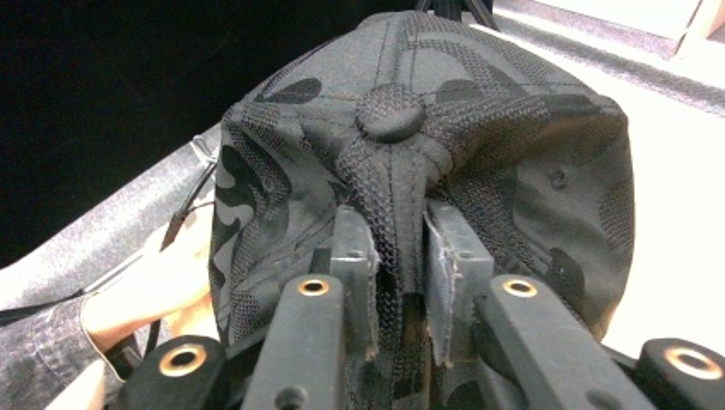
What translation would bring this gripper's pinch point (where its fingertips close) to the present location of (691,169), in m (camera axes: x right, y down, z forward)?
(0.327, -0.042, 0.263)

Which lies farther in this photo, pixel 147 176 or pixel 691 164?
pixel 147 176

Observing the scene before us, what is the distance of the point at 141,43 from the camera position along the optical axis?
1.086 metres

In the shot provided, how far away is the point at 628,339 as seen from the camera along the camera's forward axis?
0.302 metres

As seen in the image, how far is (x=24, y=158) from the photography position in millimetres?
1106

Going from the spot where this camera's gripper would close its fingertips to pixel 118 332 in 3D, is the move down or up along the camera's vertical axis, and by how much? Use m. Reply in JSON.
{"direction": "down", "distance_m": 0.106}

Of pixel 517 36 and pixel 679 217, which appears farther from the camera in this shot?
pixel 517 36

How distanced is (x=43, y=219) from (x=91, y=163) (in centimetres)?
26.7

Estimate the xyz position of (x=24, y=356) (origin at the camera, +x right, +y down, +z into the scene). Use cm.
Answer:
(-27.2, 12.2, 29.8)

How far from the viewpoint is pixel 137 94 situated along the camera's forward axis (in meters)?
1.178

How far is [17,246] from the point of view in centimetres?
126.5

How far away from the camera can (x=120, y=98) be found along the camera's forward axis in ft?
3.794

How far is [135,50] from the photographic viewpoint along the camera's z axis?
109.0cm

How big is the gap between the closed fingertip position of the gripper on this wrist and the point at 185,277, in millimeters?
281

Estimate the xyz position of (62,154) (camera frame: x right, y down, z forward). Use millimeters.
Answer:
(-946, -158, 1165)

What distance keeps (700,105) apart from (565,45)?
502 millimetres

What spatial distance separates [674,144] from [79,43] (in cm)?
131.4

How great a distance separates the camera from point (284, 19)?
50.97 inches

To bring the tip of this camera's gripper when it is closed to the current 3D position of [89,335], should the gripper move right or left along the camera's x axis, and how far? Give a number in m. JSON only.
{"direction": "left", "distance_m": 0.236}

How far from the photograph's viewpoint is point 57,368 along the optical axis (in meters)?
0.306

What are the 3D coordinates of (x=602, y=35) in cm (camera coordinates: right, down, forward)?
(90.3, -63.7, 138.2)

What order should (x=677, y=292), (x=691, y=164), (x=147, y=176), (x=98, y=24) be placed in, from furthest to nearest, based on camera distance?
1. (x=147, y=176)
2. (x=98, y=24)
3. (x=691, y=164)
4. (x=677, y=292)

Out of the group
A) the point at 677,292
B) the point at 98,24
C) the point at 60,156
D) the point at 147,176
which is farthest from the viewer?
the point at 147,176

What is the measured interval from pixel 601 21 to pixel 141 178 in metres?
1.820

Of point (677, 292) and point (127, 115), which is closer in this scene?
point (677, 292)

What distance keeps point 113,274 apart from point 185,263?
114.8cm

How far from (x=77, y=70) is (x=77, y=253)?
2.145 ft
